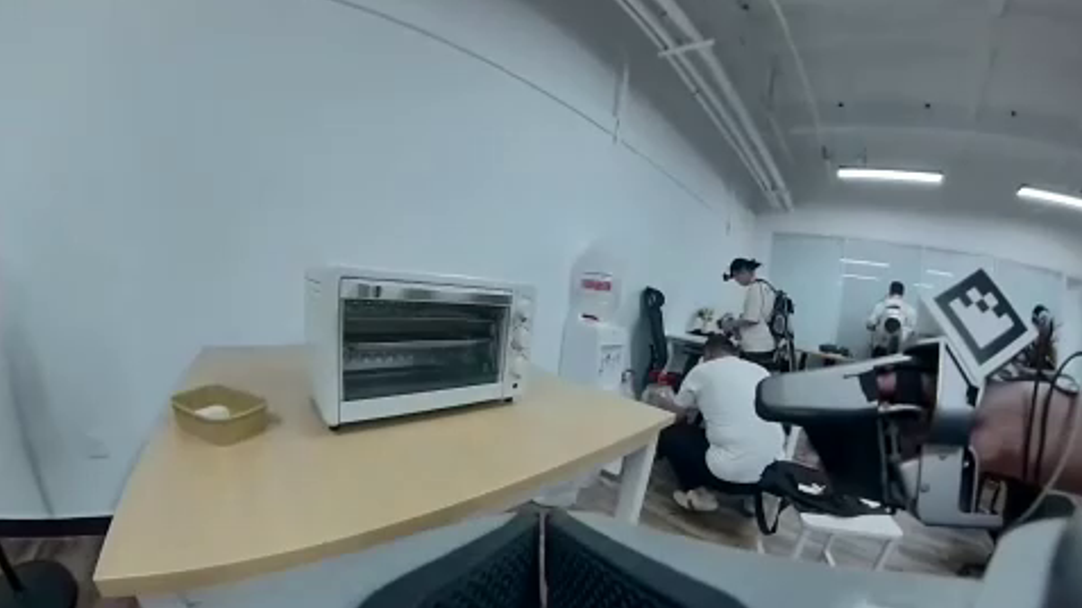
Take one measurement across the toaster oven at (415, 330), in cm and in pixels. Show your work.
Physical span ≈ 24.7 cm
Opposite edges: (408, 415), (420, 275)
Span in pixels = √((420 − 408)² + (415 − 275)²) = 141 px
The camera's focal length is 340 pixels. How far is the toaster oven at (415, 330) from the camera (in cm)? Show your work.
Distance from the camera = focal length × physical span ÷ span in pixels = 340 × 24.7 ÷ 141 = 59.6 cm
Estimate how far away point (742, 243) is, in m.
4.198
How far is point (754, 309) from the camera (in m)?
2.681
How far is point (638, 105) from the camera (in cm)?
222.7
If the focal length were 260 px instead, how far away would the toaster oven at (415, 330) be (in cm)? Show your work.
Distance from the camera = focal length × physical span ÷ span in pixels = 260 × 24.7 ÷ 141 = 45.5 cm
